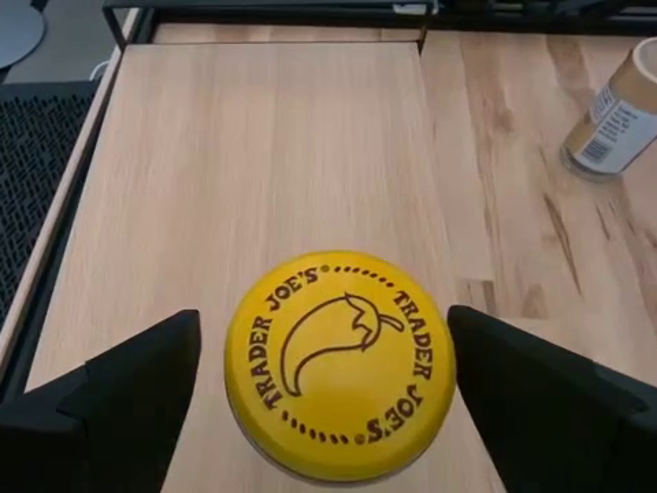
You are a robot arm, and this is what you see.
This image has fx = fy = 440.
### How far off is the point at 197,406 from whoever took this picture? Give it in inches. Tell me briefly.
The depth of the point at 197,406 is 7.2 inches.

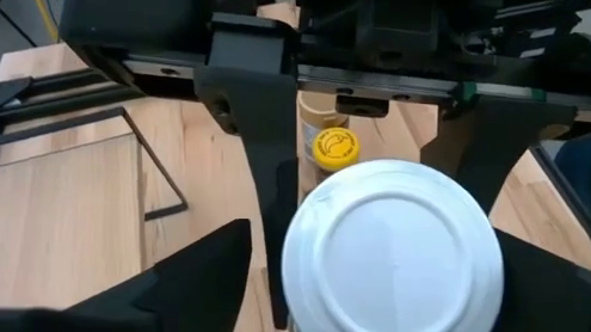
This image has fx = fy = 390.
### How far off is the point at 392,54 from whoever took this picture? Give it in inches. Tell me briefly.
The depth of the point at 392,54 is 4.5 inches.

